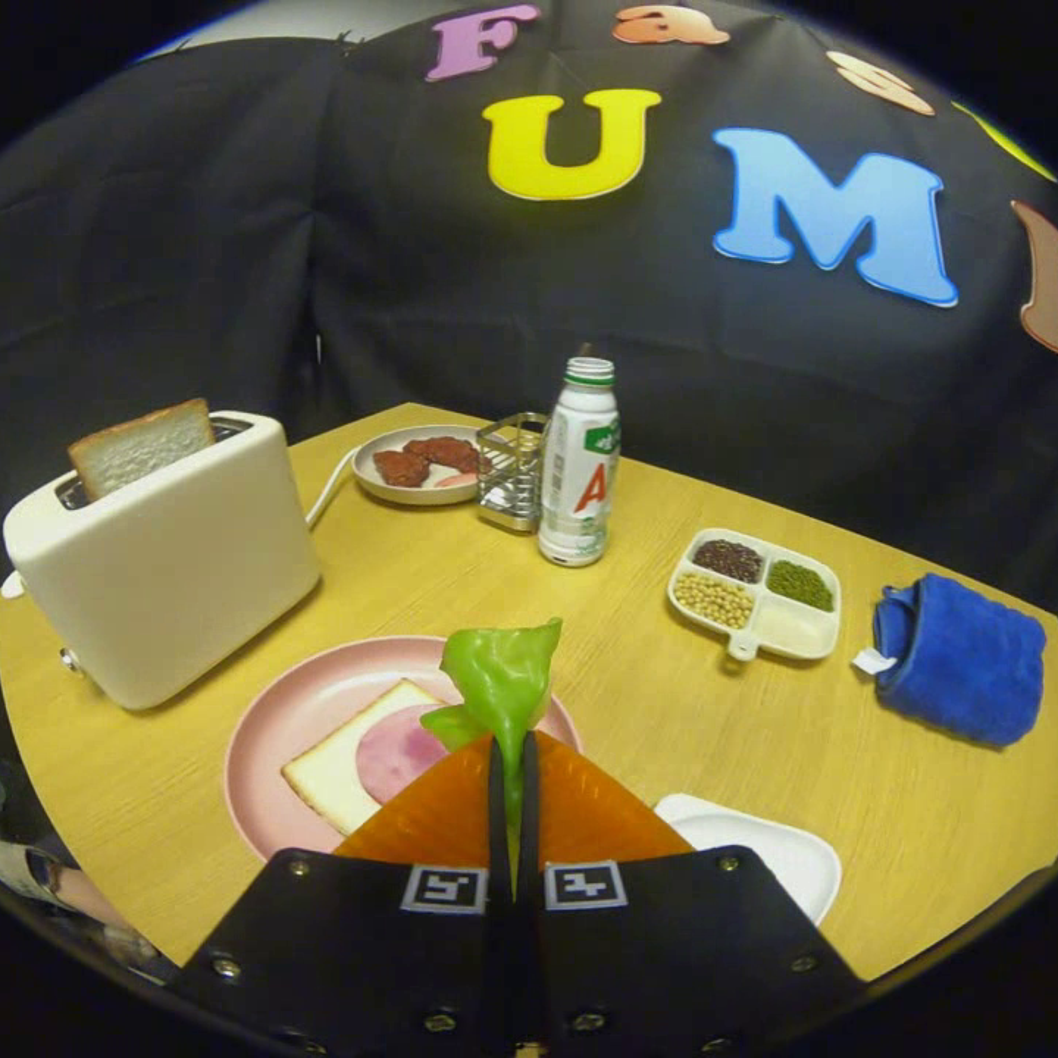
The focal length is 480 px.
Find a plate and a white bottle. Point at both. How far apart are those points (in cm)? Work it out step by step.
Plate: at (350, 673), depth ≈ 31.4 cm
White bottle: at (585, 420), depth ≈ 36.0 cm
Offset in the image plane ≈ 27.4 cm
Depth offset = 36.0 − 31.4 = 4.6 cm
Distance = √(offset in the image plane² + depth offset²) = √(27.4² + 4.6²) = 27.8 cm
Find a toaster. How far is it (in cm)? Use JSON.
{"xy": [160, 567], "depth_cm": 24.8}
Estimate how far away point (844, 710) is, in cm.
28.7
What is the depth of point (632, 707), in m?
0.310
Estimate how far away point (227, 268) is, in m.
0.755
